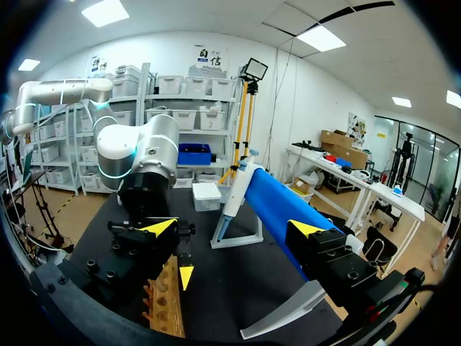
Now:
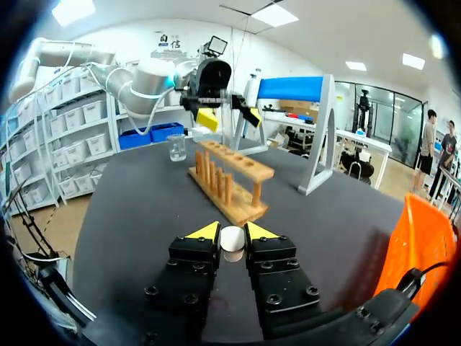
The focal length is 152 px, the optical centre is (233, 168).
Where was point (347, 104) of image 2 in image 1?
[389, 144]
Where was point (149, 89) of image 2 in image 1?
[109, 170]
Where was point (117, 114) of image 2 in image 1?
hidden
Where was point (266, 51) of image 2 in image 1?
[312, 78]
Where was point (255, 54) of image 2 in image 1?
[300, 80]
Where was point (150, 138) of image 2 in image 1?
hidden
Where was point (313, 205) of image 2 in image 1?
out of view
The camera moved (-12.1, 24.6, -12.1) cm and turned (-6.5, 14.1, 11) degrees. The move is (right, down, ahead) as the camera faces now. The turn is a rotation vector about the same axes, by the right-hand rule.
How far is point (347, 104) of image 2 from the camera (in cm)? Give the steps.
Same point in image 1: (389, 144)
Lens distortion: too large to triangulate
Depth: about 402.3 cm
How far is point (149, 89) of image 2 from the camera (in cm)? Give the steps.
Same point in image 1: (109, 170)
Lens distortion: too large to triangulate
Depth: about 31.1 cm
